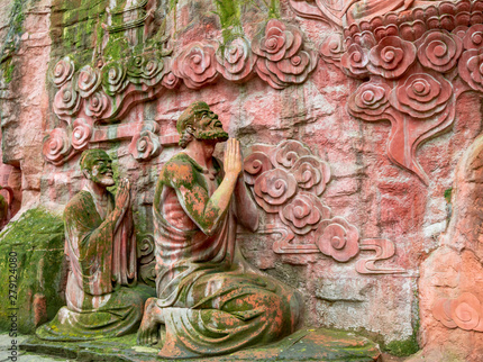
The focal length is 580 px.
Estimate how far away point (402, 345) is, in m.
4.822
